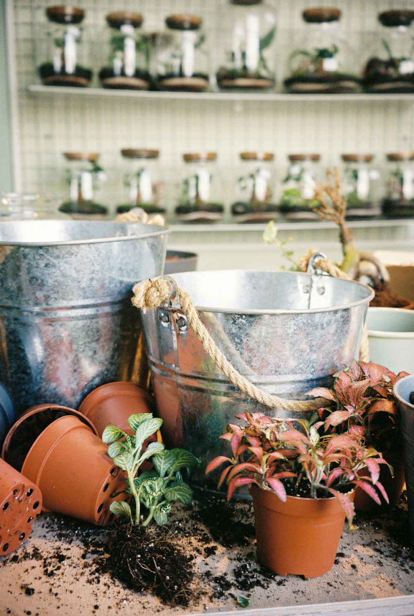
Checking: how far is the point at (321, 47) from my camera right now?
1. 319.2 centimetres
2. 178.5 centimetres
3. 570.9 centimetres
2.

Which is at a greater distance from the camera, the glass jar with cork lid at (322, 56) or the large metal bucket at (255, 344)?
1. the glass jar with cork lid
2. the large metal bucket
1.

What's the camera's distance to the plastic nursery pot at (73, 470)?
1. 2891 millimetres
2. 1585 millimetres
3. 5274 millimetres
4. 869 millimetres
4.

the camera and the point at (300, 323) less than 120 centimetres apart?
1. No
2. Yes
2.

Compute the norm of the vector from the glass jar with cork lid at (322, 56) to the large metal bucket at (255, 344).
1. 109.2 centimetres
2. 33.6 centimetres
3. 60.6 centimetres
1.

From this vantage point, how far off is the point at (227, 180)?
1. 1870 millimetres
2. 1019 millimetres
1.

